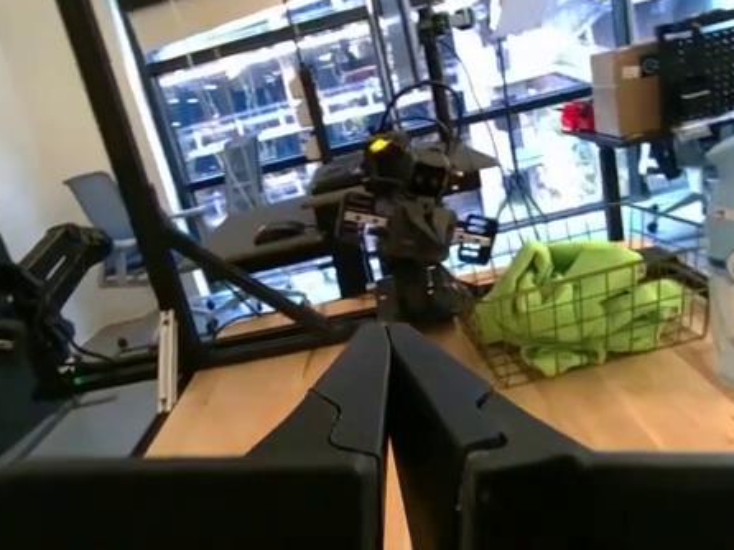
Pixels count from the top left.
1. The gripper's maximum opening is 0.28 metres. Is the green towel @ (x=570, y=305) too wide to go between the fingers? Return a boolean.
False
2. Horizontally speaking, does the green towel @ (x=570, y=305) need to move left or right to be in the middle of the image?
left
